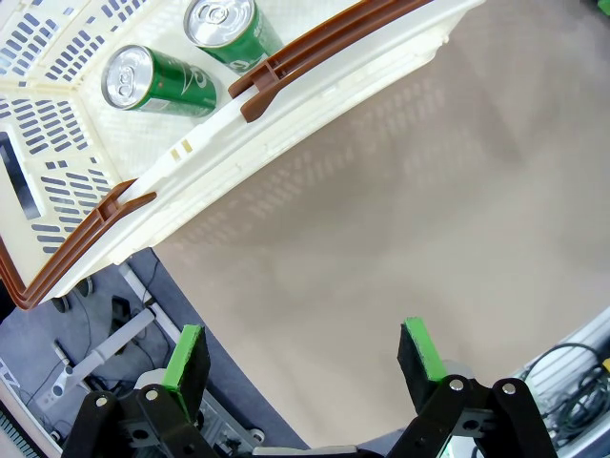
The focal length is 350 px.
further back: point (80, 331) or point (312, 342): point (80, 331)
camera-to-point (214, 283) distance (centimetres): 38.9
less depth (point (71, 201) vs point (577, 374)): point (71, 201)
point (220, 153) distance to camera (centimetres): 17.9
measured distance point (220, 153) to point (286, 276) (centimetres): 21.4
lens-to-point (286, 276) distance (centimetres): 37.2
